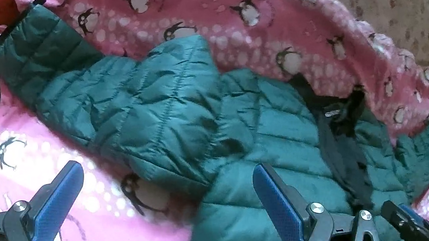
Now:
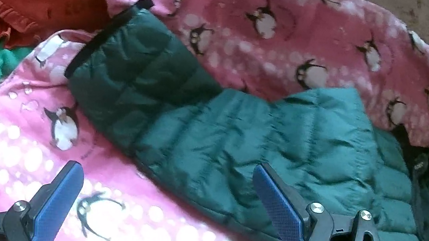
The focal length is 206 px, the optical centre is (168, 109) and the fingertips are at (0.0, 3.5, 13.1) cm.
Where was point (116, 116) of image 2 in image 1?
[24, 81]
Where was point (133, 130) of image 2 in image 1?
[35, 90]
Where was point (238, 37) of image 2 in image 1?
[119, 15]
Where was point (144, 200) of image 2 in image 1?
[39, 139]
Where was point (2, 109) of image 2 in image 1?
out of view
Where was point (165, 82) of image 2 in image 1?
[54, 54]
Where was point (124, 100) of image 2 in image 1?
[27, 68]
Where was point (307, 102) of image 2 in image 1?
[156, 52]
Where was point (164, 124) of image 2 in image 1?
[55, 84]
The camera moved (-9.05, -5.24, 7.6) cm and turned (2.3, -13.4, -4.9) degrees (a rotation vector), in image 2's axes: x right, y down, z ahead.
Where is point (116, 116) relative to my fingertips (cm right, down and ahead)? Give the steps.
Same point in image 1: (24, 81)
Lens distortion: too large to triangulate
Depth by eye ≈ 21.4 cm
Right of the camera = (x - centre x) × depth / focal length = (116 - 168) × 21.4 / 206 = -5.4 cm
Down from the camera = (y - centre y) × depth / focal length = (116 - 109) × 21.4 / 206 = 0.7 cm
Offset = (right, down, depth) - fingertips = (-5.4, 0.7, 21.4) - (0.0, 3.5, 13.1) = (-5.4, -2.8, 8.3) cm
Between the fingers? no
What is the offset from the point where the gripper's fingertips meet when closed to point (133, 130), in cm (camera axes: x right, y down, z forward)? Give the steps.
Same point in image 1: (35, 90)
Lens distortion: too large to triangulate
Depth by eye ≈ 21.8 cm
Right of the camera = (x - centre x) × depth / focal length = (133 - 168) × 21.8 / 206 = -3.7 cm
Down from the camera = (y - centre y) × depth / focal length = (130 - 109) × 21.8 / 206 = 2.2 cm
Offset = (right, down, depth) - fingertips = (-3.7, 2.2, 21.8) - (0.0, 3.5, 13.1) = (-3.7, -1.3, 8.7) cm
Between the fingers? no
